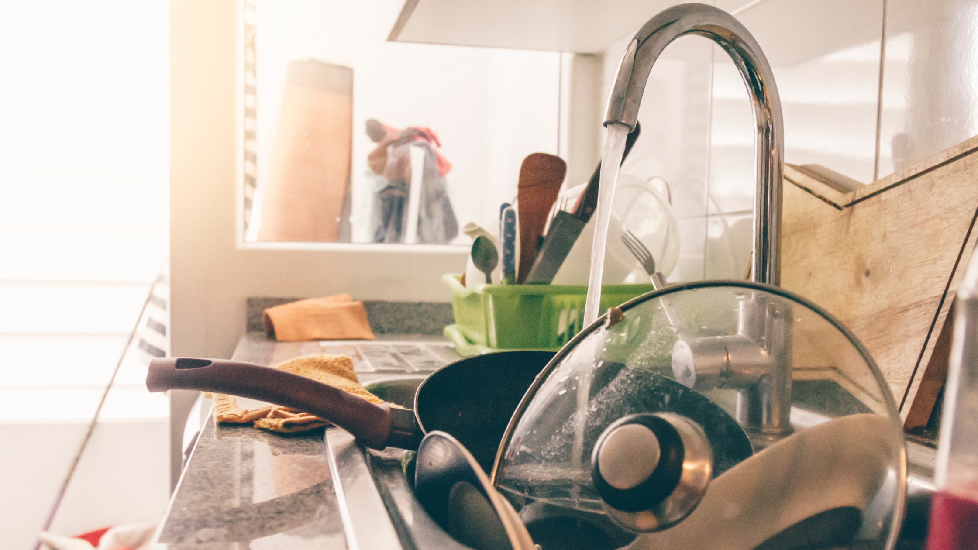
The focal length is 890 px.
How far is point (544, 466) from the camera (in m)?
0.543
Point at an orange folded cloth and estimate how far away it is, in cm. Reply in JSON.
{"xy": [287, 416], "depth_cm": 76.8}
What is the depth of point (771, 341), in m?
0.536
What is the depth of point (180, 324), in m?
1.418
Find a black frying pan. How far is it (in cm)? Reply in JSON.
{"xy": [377, 427], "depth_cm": 69.3}
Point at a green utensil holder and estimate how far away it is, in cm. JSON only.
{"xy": [523, 314], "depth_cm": 102.6}
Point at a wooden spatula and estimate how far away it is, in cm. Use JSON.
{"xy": [536, 203], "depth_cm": 100.4}
